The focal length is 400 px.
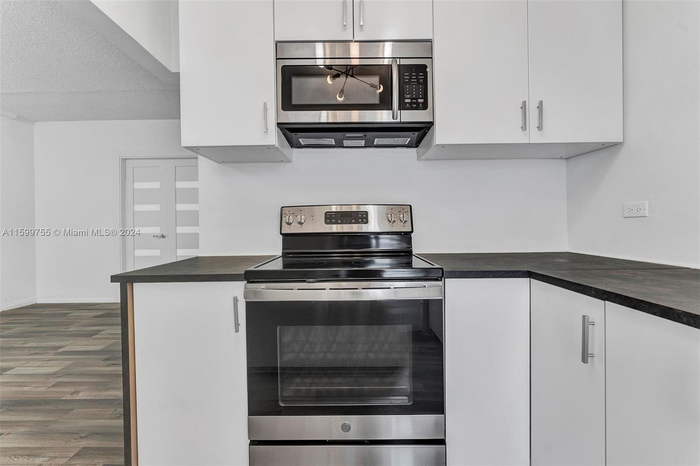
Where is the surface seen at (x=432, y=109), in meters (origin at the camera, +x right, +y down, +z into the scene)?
(0.39, -0.57, 1.86)

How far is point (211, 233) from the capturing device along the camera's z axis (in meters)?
2.25

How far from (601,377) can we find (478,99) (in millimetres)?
1263

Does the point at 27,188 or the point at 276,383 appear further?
the point at 27,188

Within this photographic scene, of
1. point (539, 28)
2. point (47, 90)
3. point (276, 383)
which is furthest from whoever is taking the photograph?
point (47, 90)

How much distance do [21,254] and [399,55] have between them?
18.4ft

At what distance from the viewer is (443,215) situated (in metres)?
2.24

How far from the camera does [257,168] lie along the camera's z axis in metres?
2.25

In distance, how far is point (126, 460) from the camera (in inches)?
61.9

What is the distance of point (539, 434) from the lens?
1.50 meters

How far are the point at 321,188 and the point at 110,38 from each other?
4.10 ft

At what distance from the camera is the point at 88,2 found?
158 cm

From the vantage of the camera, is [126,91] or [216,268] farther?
[126,91]

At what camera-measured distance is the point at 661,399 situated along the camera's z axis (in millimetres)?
856

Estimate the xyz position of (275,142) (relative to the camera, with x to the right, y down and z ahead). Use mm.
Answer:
(-344, -416, 1844)

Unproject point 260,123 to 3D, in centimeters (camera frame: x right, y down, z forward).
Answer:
(-41, -50, 184)

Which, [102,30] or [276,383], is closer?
[276,383]

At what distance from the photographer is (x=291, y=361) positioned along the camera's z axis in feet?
5.02

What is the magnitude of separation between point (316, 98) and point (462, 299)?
3.64 feet

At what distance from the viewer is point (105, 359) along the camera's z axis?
311 cm

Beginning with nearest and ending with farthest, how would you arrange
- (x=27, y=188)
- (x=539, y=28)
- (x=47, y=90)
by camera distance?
1. (x=539, y=28)
2. (x=47, y=90)
3. (x=27, y=188)

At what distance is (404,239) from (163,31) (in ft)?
5.66

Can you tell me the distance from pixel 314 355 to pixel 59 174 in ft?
17.8
